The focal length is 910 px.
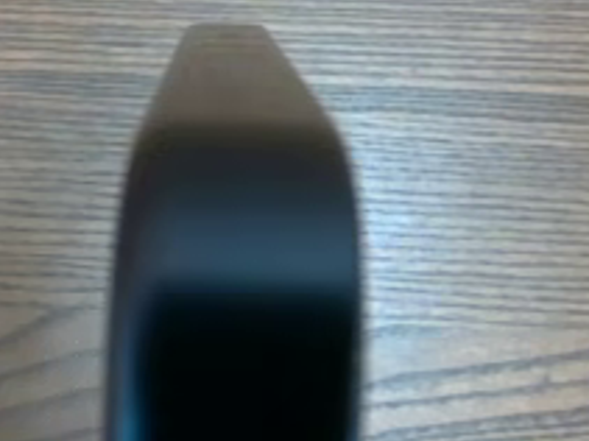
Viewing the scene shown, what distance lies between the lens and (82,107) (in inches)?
13.60

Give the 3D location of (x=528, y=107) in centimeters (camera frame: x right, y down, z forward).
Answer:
(9.0, -4.3, 37.8)

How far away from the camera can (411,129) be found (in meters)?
0.368

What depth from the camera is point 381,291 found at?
0.359 m

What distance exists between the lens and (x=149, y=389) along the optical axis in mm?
45

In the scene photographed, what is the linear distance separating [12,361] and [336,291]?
1.011 feet

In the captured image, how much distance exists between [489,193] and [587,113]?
0.052 metres

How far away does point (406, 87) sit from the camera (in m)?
0.369

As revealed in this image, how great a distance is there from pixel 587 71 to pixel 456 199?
0.074 m

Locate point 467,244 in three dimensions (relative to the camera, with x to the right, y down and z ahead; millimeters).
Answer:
(66, 10, 367)

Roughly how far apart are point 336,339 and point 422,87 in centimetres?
33.3

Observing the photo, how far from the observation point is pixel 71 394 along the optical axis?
33.2 cm

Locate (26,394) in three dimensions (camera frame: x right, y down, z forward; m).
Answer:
(-0.101, 0.066, 0.329)

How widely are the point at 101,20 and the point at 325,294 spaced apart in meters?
0.324

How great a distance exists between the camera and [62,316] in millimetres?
335

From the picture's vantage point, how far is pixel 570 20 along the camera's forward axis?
1.262 ft

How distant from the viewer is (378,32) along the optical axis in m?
0.370
